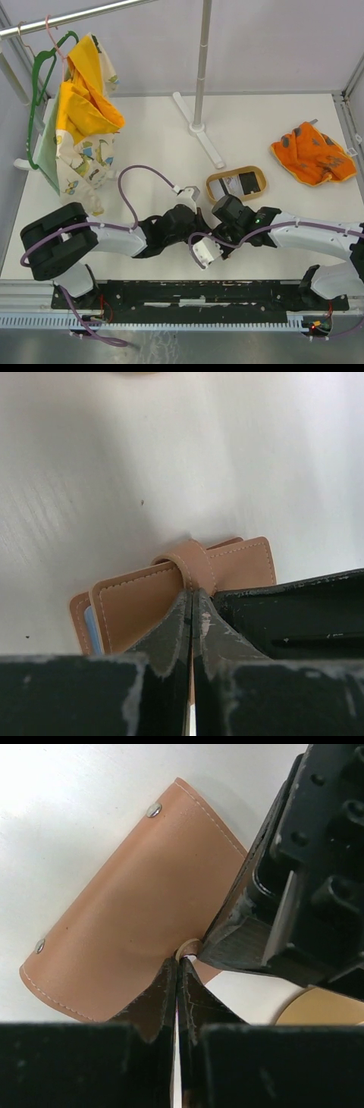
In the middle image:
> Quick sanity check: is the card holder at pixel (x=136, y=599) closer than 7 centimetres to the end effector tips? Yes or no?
Yes.
